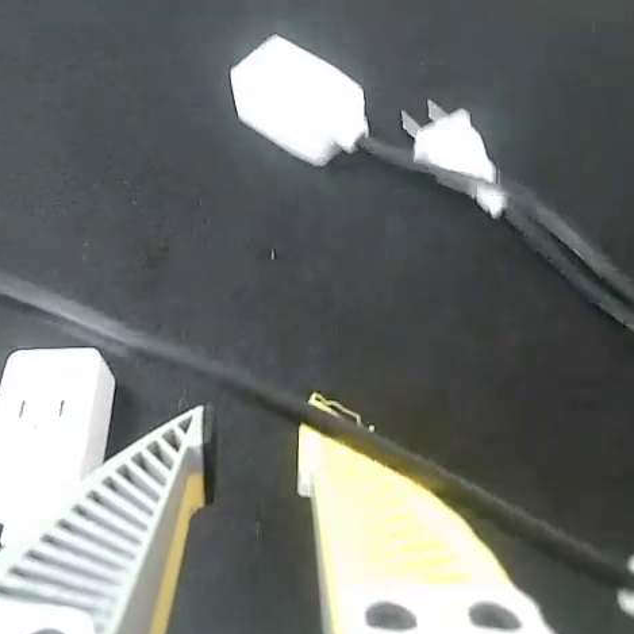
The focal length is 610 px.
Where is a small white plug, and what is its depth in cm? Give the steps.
Location: (292, 95)
Opposite edges: (274, 141), (324, 60)
Apparent span = sqrt((324 - 274)^2 + (141 - 60)^2) = 95 px
Actual span: about 3.9 cm
Distance from the camera = focal length * actual span / apparent span = 610 * 3.9 / 95 = 25.0 cm
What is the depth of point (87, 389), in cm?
18.5
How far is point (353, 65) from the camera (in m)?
0.28
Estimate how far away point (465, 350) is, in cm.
20.5
